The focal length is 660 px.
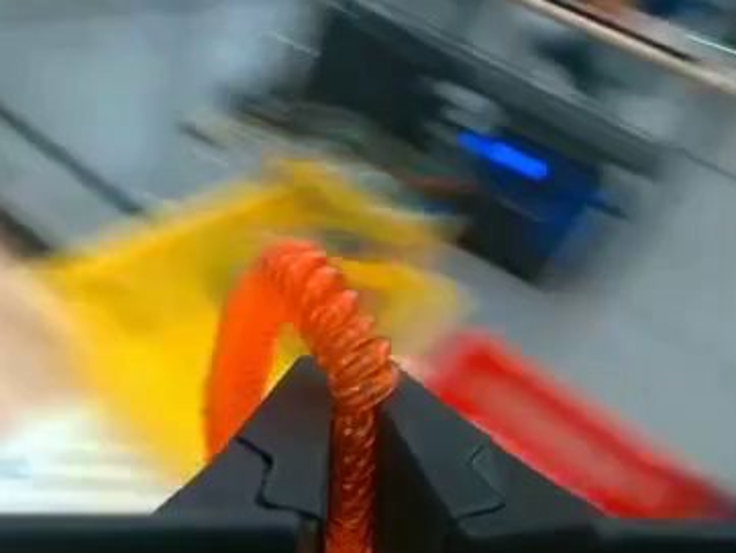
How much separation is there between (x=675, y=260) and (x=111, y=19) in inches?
112.30

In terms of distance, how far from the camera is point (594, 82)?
262.9cm

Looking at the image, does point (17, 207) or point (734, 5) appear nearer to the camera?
point (17, 207)

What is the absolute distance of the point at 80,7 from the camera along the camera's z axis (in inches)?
123.28

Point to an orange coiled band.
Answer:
(325, 339)

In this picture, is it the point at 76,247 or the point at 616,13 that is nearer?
the point at 76,247

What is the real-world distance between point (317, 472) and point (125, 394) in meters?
0.197

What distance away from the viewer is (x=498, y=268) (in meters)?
2.461

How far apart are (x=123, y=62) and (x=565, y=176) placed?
1911mm

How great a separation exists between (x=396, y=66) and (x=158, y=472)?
2170mm

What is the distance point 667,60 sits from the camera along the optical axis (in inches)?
90.18

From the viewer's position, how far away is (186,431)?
0.819ft

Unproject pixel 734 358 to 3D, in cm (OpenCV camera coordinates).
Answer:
(128.8, 28.8, 249.7)

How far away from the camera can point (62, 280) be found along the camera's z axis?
0.233m

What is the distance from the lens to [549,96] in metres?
2.503

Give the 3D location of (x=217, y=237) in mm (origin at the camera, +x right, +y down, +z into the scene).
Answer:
(-69, -18, 295)

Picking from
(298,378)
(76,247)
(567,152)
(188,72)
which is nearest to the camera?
(298,378)

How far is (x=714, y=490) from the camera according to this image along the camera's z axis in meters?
0.273
